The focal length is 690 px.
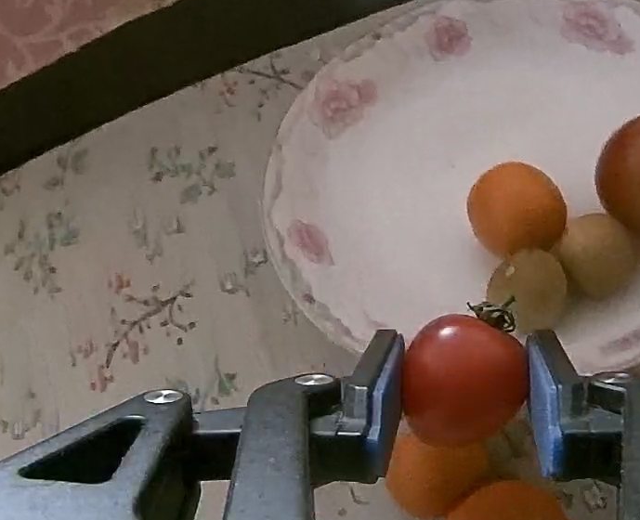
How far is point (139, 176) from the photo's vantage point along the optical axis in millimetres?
327

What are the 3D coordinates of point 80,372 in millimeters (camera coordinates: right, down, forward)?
(-100, 47, 273)

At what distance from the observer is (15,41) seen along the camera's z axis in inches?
12.21

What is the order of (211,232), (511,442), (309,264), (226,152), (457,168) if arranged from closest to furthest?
(511,442), (309,264), (457,168), (211,232), (226,152)

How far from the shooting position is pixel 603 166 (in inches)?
8.20

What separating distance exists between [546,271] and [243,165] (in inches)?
6.10

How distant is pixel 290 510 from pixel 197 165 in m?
0.26

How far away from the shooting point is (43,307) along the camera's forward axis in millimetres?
299

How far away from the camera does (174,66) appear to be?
34.0cm

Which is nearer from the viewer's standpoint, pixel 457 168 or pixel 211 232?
pixel 457 168

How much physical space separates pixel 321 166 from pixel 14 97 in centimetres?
17.8

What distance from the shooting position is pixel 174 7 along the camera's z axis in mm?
317

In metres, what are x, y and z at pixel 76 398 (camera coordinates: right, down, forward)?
(-0.100, 0.057, 0.267)

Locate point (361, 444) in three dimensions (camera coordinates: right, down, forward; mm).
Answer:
(6, 29, 107)

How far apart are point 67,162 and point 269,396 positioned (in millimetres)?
279

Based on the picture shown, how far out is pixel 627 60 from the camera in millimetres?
256

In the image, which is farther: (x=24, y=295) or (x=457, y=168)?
(x=24, y=295)

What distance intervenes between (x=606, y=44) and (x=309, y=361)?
175 mm

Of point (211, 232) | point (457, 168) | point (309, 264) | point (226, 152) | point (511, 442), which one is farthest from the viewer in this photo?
point (226, 152)

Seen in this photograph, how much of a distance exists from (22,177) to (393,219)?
213 mm

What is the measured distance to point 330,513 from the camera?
213 mm

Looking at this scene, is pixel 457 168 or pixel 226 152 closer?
pixel 457 168

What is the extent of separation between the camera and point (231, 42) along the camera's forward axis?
337 millimetres
